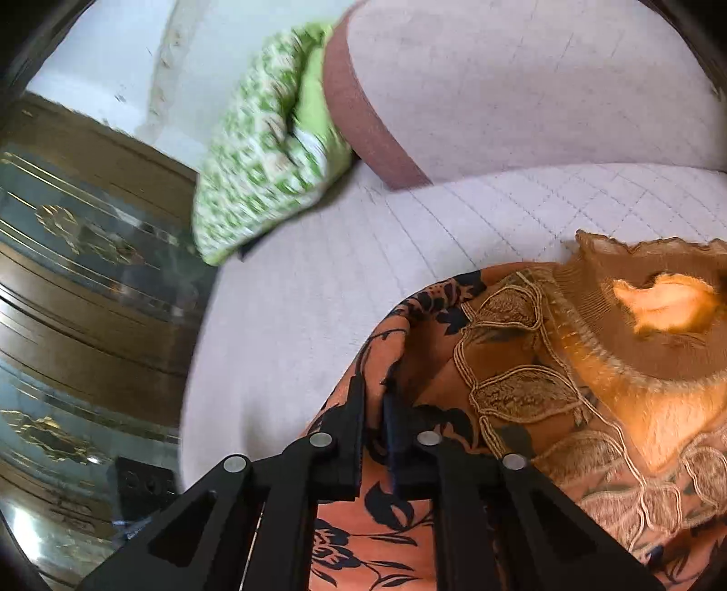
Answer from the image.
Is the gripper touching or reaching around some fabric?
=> Yes, it is.
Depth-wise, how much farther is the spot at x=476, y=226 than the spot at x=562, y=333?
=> 9.9 cm
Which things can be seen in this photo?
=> A black gripper, a rust-coloured garment with dark floral print and leaf-shaped trim, a pale quilted sofa, a green and white patterned cushion, and brown wooden furniture with gold decoration.
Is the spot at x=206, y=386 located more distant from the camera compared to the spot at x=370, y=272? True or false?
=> true
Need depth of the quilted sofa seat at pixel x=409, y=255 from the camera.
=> 26.5 cm
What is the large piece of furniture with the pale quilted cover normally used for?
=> It is normally used for sitting or lounging on.
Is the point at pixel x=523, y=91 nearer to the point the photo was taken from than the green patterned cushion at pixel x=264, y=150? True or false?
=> true
